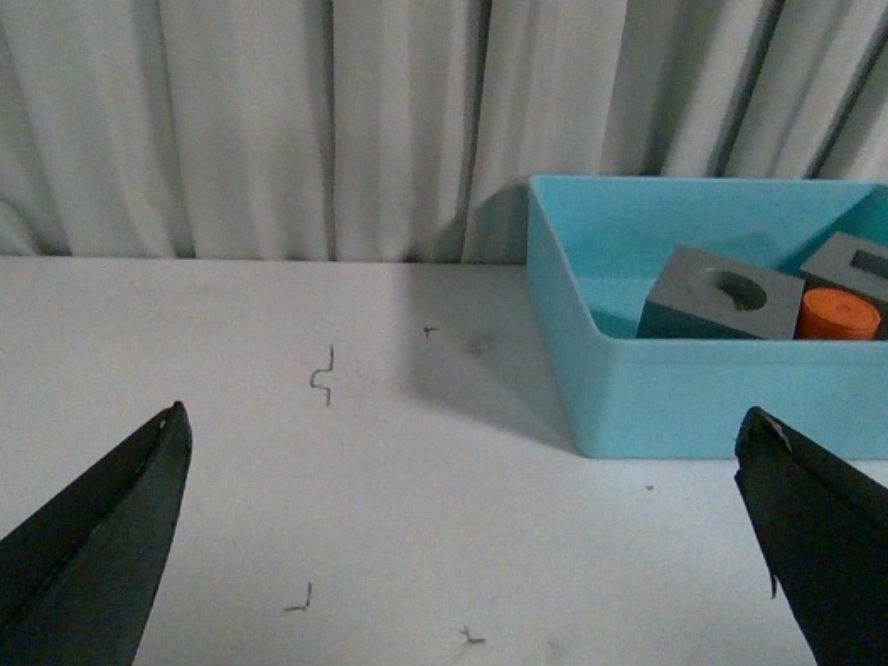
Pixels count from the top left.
What is the current distance between the fingertips and the orange cylinder at (833, 312) (cm)? Leave out the unit. Answer: 44.9
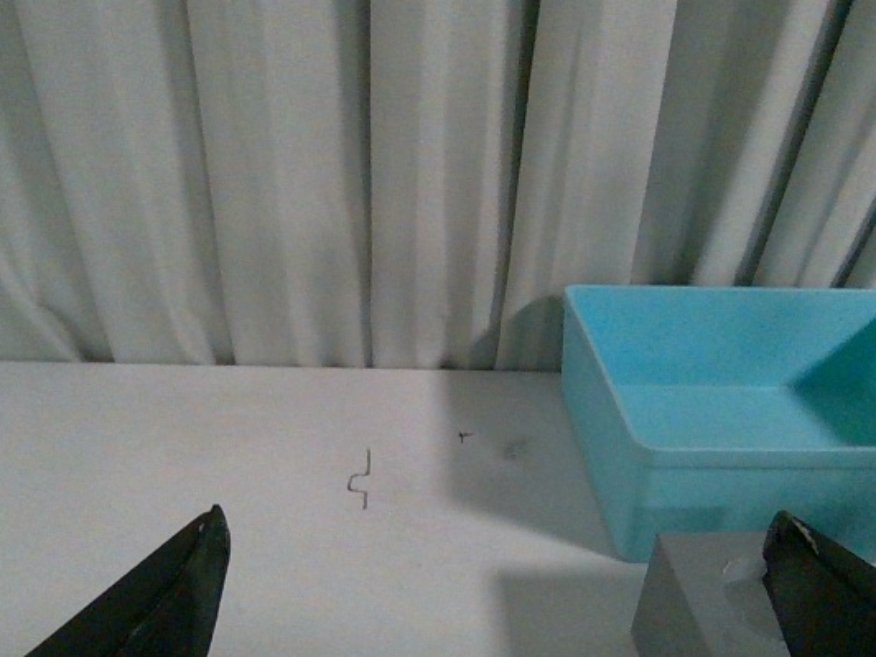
What is the current distance between the fingertips and the rectangular-recess gray cube at (684, 633) (cm)? Leave out the unit. Answer: 25.7
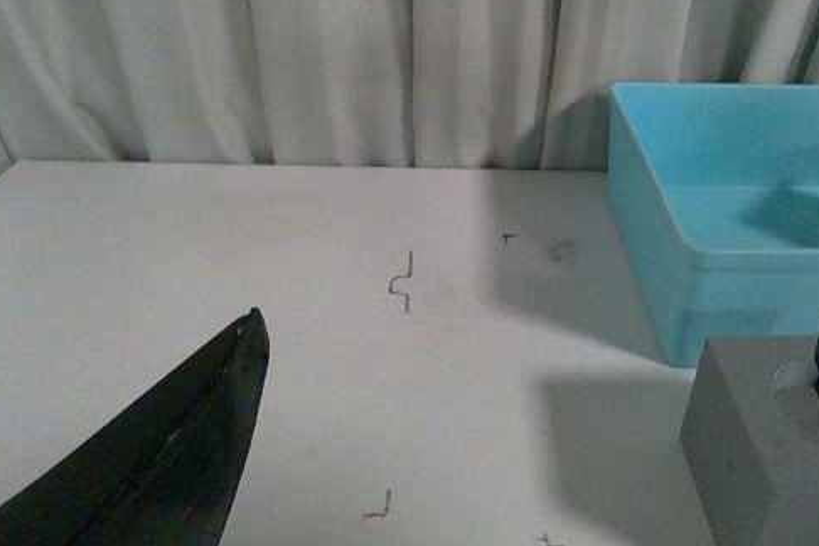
What is the current distance between the fingertips and the rectangular-recess gray cube at (767, 472) (cm)? Leave out the unit. Answer: 23.0
